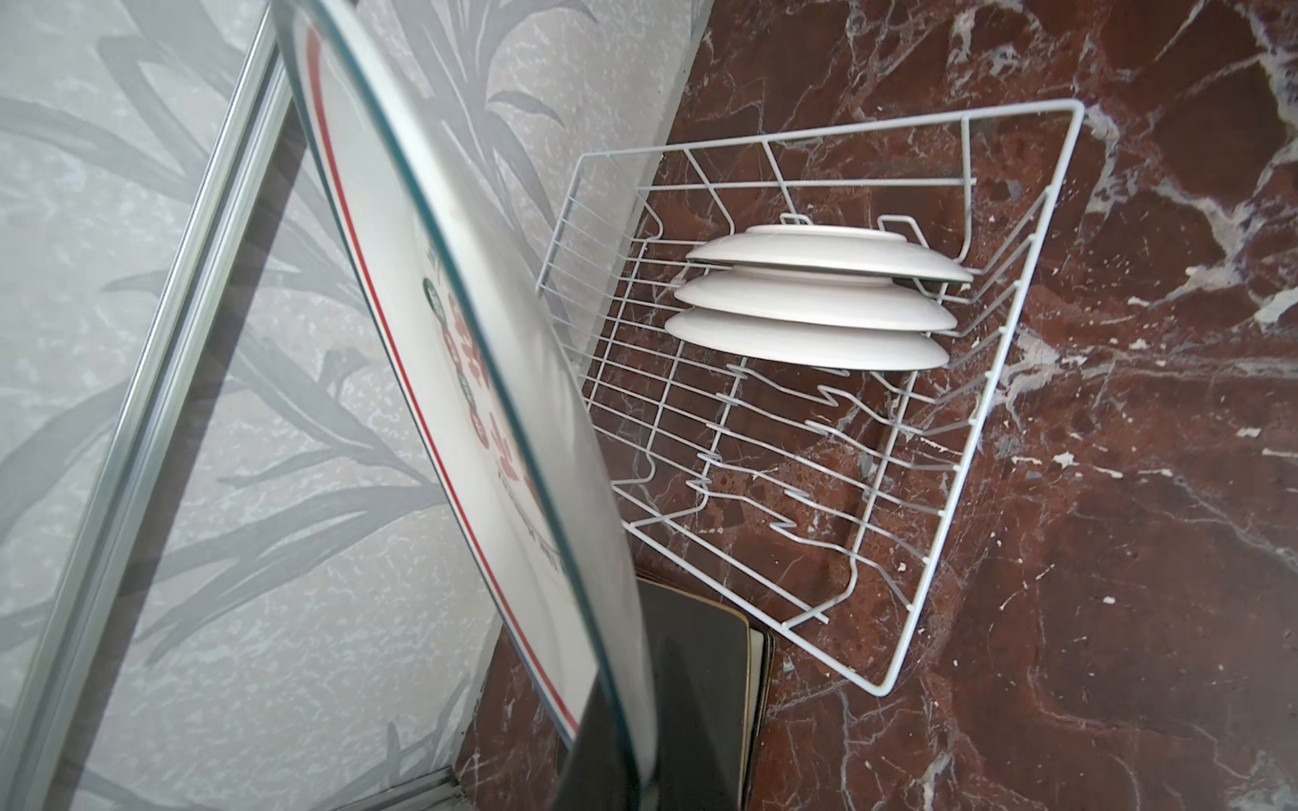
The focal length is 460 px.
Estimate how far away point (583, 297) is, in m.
0.637
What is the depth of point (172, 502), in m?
0.387
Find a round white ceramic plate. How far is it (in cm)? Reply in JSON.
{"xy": [808, 297], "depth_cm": 26.6}
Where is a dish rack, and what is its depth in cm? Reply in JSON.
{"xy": [791, 477], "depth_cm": 42.2}
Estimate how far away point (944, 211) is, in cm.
39.1
